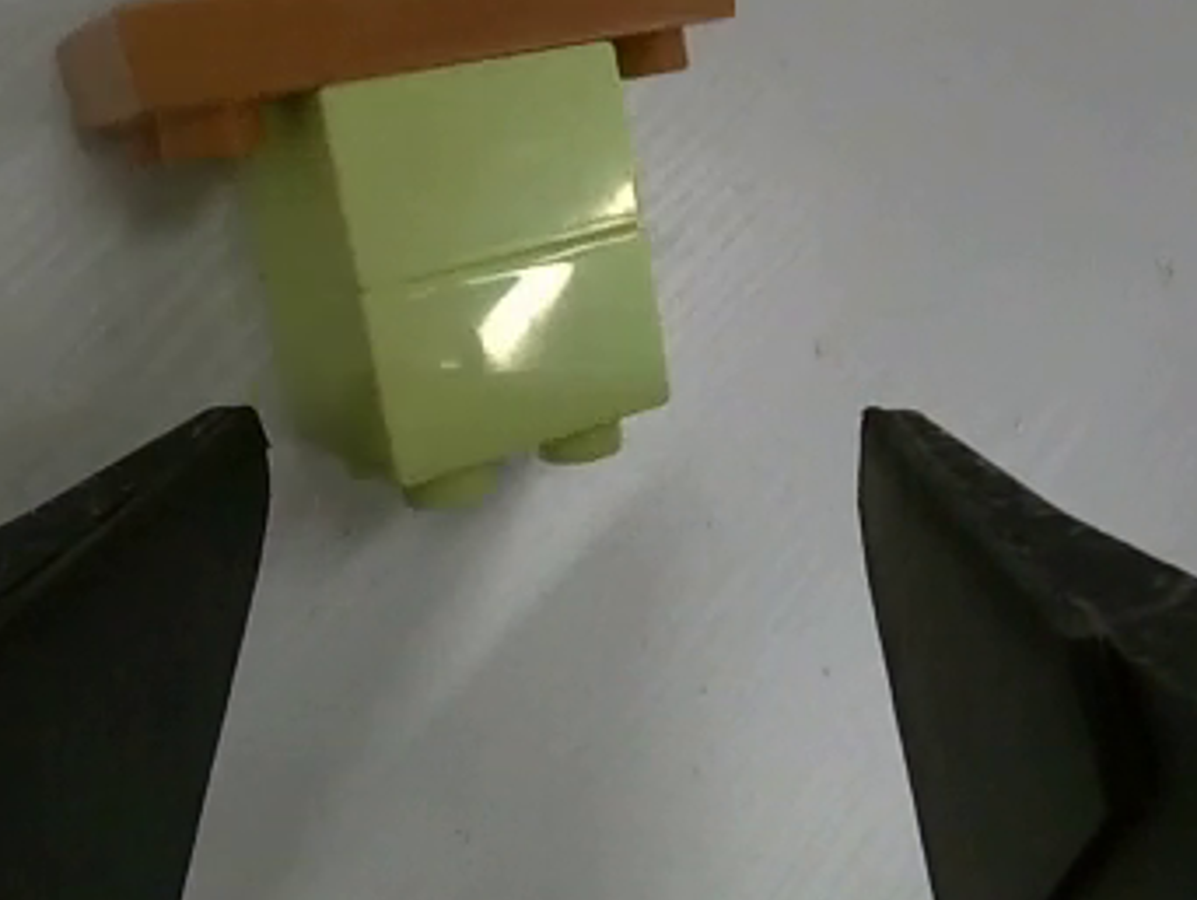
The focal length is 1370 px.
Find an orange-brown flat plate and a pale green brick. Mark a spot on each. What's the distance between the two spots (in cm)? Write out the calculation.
Orange-brown flat plate: pixel (397, 33), depth ≈ 12.9 cm
Pale green brick: pixel (474, 271), depth ≈ 12.0 cm
Offset in the image plane ≈ 2.4 cm
Depth offset = 12.9 - 12.0 = 0.9 cm
Distance = sqrt(offset in the image plane^2 + depth offset^2) = sqrt(2.4^2 + 0.9^2) = 2.6 cm
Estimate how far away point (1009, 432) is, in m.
0.213
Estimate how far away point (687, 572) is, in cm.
18.4
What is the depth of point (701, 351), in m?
0.183
